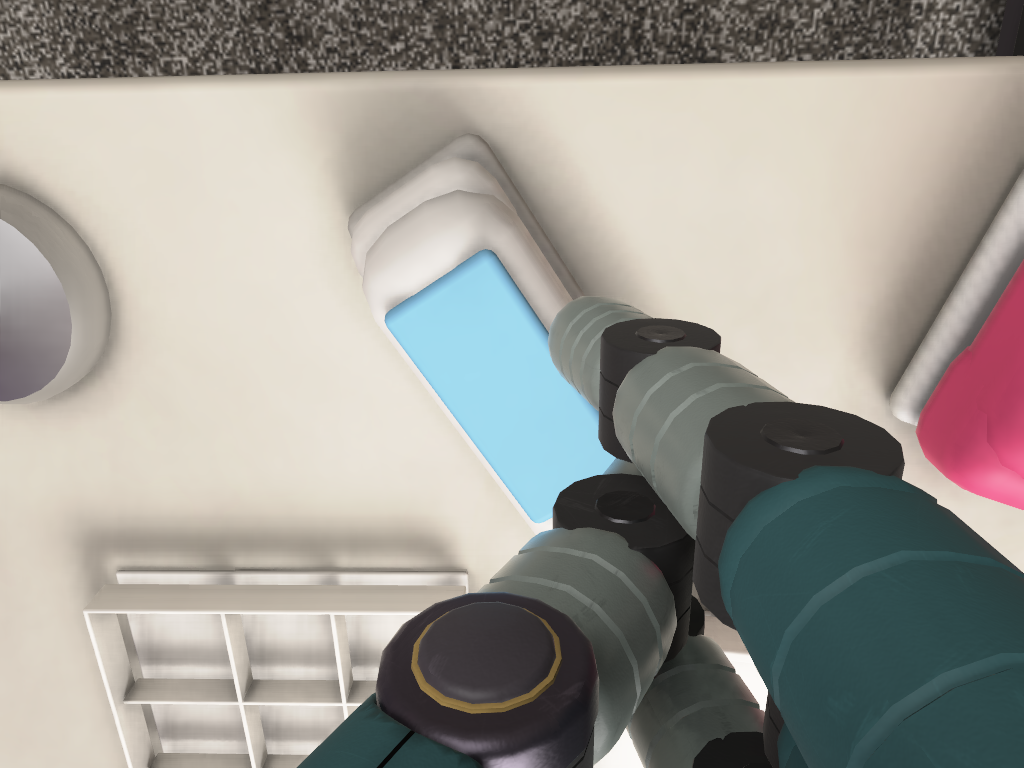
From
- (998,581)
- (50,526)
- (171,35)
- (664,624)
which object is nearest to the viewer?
(998,581)

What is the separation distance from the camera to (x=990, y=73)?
1.168 feet

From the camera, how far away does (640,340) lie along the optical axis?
0.518ft

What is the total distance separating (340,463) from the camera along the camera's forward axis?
1.470ft

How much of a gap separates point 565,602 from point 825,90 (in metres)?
0.327

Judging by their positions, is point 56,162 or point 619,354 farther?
point 56,162

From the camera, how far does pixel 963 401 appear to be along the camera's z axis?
35.6 cm

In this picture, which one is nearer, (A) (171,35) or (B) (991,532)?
(B) (991,532)

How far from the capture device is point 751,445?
10.9 centimetres

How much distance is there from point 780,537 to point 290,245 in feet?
1.165

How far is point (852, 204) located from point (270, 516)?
1.246ft

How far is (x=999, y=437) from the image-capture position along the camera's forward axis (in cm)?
33.6

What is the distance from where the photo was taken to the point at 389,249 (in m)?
0.318

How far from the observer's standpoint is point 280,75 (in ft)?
1.219

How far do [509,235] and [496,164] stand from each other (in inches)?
2.57

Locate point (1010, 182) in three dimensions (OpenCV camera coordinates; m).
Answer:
(0.252, -0.102, 0.374)

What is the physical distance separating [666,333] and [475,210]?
171 mm

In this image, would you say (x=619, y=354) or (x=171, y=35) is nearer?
(x=619, y=354)

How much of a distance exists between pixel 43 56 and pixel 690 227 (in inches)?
41.93

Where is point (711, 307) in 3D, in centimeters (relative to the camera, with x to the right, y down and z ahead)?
(10.9, -4.2, 40.4)

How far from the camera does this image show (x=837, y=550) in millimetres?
85

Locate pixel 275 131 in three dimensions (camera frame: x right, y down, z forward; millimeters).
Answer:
(-121, -129, 377)

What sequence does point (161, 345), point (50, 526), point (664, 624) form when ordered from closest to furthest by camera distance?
point (664, 624) → point (161, 345) → point (50, 526)
